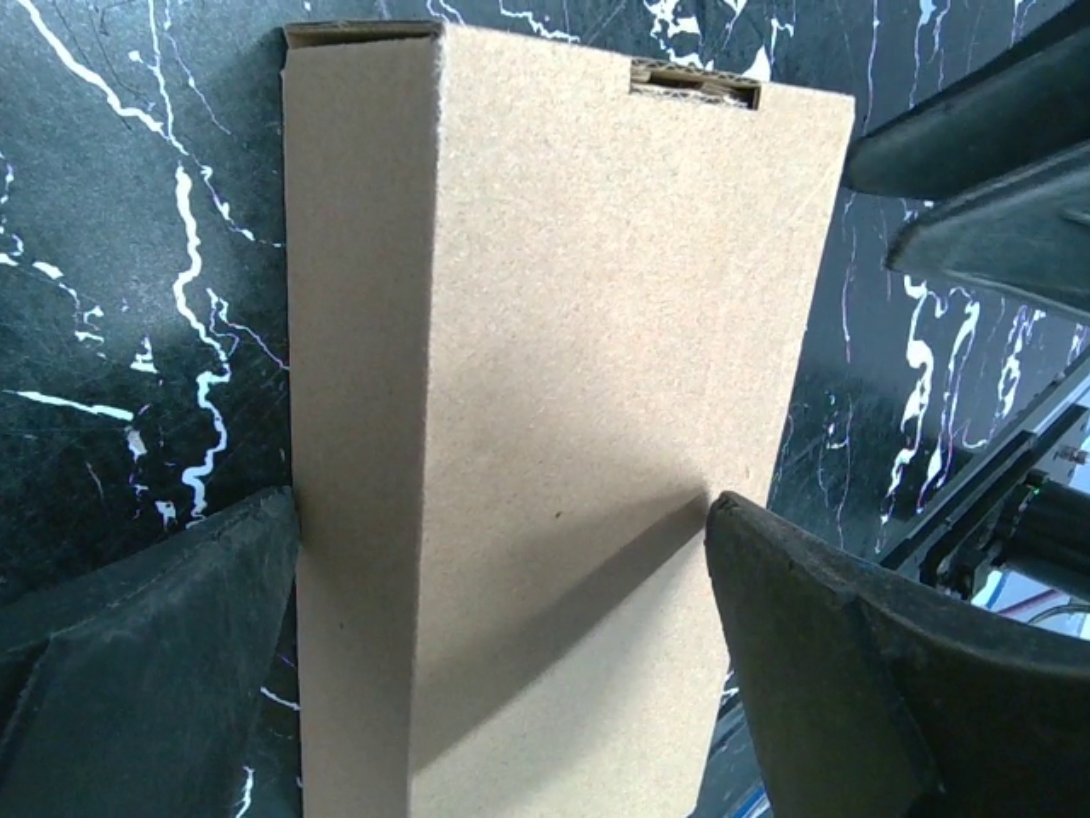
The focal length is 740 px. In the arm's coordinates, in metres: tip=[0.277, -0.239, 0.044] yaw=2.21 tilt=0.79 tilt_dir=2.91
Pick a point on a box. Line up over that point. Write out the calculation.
Box: pixel (561, 200)
Spot straight below the gripper: (497, 503)
Gap right in the image ≈ -0.008 m (measured in the arm's xy plane; from this camera angle, the point appears right of the landing spot)
Gap up in the image ≈ 0.062 m
Image right, in the arm's axes = (cos(yaw), sin(yaw)) = (cos(2.21), sin(2.21)) = (-0.597, 0.803)
Image up, in the arm's axes = (-sin(yaw), cos(yaw)) = (-0.803, -0.597)
Move = gap right · image right + gap up · image up = -0.008 · (-0.597, 0.803) + 0.062 · (-0.803, -0.597) = (-0.045, -0.043) m
New position = tip + move = (0.277, -0.239) + (-0.045, -0.043) = (0.232, -0.282) m
Distance to move = √((-0.045)² + (-0.043)²) = 0.062 m
Lined up already (within 0.02 m)? 0.062 ≥ 0.02, so no
